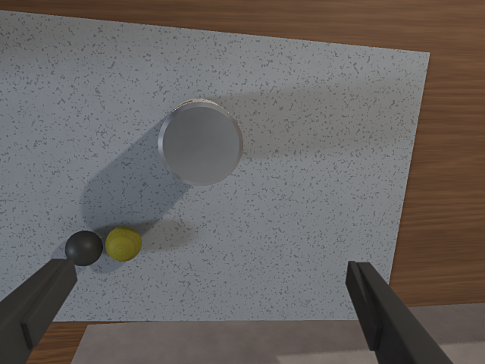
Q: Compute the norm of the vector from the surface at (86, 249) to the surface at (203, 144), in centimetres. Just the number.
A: 19
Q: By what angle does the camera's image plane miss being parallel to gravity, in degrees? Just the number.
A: 75
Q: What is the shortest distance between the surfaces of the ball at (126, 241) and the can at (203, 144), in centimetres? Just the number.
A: 10
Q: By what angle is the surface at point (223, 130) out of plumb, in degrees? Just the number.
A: 90
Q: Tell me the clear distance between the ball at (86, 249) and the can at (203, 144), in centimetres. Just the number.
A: 13
